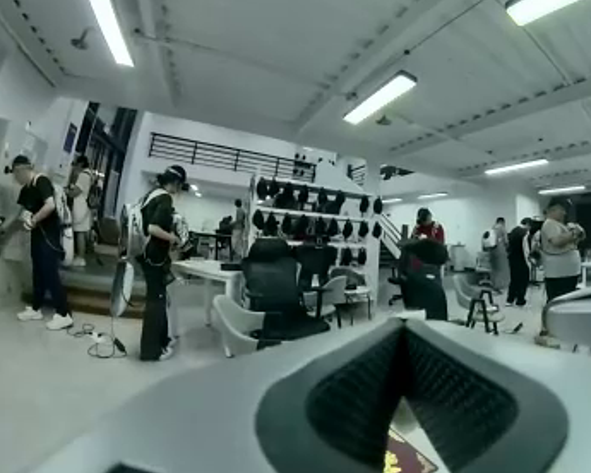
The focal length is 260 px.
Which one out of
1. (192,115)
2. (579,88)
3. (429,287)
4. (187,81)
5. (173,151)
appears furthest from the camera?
(173,151)

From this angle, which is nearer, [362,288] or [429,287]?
[429,287]

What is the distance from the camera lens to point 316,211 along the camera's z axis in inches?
146.69

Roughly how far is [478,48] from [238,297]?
121.97 inches

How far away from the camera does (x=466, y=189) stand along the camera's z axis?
3.710m

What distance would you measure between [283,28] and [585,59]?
2792 millimetres

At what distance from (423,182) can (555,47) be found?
307.6 cm

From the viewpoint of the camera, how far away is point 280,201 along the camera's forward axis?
3574mm

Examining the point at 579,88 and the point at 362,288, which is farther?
the point at 362,288

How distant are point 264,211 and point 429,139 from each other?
262.4 cm

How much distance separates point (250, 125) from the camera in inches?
154.02

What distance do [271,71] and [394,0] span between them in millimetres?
1554

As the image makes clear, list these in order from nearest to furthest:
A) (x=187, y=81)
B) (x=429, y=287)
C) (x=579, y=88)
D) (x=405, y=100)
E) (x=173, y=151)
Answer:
(x=429, y=287) < (x=579, y=88) < (x=405, y=100) < (x=187, y=81) < (x=173, y=151)

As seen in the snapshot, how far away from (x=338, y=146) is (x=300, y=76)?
5.522 feet

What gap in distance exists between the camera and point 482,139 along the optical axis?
308.1cm

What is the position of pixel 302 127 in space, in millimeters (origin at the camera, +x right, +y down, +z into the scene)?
(35, -1577, 3660)

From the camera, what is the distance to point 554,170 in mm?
2905

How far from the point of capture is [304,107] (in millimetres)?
3374

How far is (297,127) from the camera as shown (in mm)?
3922

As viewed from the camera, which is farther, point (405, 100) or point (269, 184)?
point (269, 184)

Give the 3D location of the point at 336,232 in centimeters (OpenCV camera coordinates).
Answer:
(57.5, -5.5, 372.2)

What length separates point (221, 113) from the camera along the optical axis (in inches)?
148.09

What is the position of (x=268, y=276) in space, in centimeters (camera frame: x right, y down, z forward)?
(-24.3, 35.1, 239.2)
